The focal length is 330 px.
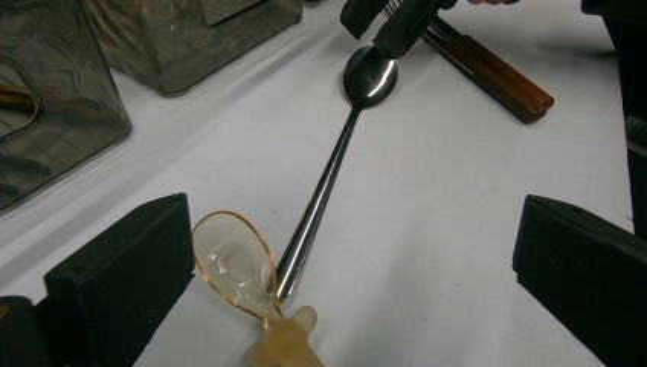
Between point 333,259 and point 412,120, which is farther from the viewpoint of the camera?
point 412,120

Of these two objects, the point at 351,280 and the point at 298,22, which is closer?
the point at 351,280

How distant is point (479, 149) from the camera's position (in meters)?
0.205

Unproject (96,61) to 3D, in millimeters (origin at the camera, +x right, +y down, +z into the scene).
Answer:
(-103, -55, 150)

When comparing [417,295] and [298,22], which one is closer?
[417,295]

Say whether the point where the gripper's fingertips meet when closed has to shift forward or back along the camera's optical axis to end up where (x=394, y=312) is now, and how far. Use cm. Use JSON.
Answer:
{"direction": "forward", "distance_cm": 2.3}

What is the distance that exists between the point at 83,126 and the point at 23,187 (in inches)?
1.43

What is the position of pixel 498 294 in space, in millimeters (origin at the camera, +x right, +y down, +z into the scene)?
(77, 49, 146)

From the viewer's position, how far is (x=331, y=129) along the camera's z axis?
0.202 meters

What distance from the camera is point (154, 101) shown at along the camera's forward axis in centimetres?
20.1

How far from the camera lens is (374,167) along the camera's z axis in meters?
0.187

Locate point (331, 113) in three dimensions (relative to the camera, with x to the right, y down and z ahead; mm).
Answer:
(5, -45, 212)

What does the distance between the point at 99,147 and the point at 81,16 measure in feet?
0.206

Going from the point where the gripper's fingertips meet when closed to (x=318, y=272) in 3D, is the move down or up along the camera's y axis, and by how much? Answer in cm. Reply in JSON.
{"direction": "down", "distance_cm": 3.1}

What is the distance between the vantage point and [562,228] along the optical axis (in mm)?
70

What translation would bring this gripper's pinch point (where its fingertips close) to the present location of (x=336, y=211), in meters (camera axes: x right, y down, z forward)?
(-0.003, 0.006, 0.052)

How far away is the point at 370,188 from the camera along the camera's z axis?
0.176 metres

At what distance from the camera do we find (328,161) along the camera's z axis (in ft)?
0.608

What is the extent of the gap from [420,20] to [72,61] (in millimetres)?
187

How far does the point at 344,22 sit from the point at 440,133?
0.343 feet

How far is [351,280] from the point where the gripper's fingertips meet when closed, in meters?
0.045

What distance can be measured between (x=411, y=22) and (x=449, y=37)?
0.315ft

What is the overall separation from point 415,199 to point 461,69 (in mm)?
141

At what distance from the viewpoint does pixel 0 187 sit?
0.140 m

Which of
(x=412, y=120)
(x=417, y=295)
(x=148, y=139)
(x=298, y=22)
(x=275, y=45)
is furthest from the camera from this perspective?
(x=298, y=22)

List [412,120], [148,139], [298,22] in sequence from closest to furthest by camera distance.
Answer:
[148,139], [412,120], [298,22]

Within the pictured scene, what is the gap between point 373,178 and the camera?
0.181 m
